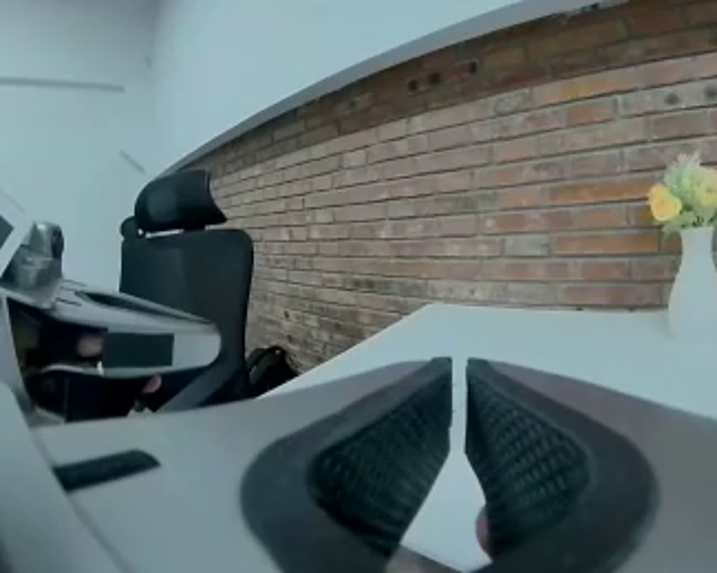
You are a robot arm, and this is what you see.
In this image, the depth of point (312,69) is roughly 90.9 centimetres.
From where the picture was taken, point (389,280) is about 108.3 centimetres away.
Point (497,247) appears at a camera distance of 78.0 centimetres.
